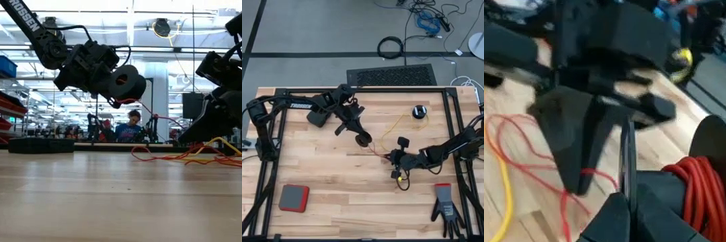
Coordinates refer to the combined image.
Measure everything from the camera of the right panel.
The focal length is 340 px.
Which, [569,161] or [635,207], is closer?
[635,207]

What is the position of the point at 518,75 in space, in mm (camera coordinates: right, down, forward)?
(-63, -33, 250)

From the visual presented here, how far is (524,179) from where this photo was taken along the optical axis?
0.988 feet

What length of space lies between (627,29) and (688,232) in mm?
184

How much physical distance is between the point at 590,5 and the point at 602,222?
9.19 inches

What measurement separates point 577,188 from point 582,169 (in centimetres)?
1.5

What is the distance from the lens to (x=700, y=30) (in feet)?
2.688

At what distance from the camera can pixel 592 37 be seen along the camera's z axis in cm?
25.9

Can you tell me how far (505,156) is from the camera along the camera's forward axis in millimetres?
314

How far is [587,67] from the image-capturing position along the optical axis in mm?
265

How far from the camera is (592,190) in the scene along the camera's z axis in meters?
0.320

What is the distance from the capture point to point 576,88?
0.844 ft

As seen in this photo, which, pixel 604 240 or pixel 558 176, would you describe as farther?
pixel 558 176

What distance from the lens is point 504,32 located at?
0.230 metres

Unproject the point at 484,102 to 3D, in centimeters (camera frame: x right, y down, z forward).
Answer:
(-13.2, -2.0, 37.0)

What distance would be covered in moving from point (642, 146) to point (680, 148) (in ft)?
0.203

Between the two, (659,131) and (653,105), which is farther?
(659,131)
